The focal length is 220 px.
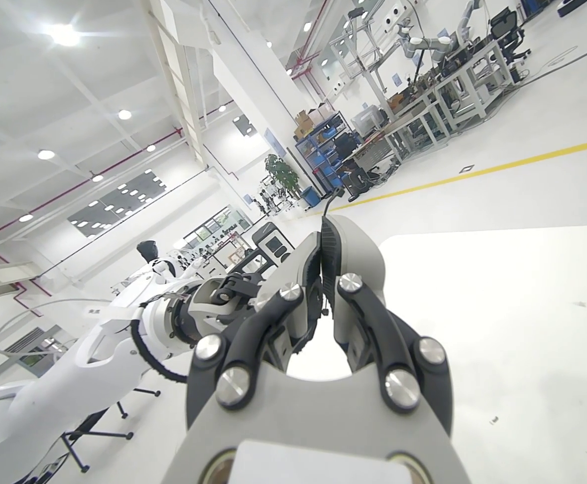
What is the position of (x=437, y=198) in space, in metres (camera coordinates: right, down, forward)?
(1.525, -0.463, 2.126)

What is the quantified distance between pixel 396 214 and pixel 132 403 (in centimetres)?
425.9

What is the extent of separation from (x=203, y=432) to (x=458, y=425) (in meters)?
0.389

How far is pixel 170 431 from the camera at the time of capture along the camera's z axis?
217.0 cm

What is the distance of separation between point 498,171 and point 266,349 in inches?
102.79

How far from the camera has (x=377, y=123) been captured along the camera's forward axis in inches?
150.63

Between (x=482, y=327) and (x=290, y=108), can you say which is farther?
(x=290, y=108)

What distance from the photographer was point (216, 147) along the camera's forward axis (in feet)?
22.516

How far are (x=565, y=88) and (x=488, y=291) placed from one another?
3498 millimetres

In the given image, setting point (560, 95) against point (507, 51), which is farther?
point (507, 51)

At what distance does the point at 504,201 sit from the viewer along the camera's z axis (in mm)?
1467

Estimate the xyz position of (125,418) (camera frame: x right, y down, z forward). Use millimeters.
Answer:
(-2012, 2134, 3115)

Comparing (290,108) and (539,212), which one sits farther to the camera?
(290,108)

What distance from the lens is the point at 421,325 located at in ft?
1.418

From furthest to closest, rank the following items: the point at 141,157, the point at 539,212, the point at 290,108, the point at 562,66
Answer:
the point at 141,157 > the point at 290,108 > the point at 562,66 > the point at 539,212

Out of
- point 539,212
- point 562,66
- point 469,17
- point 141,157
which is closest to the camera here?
point 539,212

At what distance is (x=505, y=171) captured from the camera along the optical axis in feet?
5.578

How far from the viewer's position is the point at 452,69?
2834mm

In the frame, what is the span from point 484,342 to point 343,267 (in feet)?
1.312

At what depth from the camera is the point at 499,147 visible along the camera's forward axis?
2.037 m

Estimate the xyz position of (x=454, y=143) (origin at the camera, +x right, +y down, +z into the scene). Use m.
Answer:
(2.356, -1.439, 2.873)

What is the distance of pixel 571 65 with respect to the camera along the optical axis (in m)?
2.205

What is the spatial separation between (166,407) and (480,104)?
17.541ft
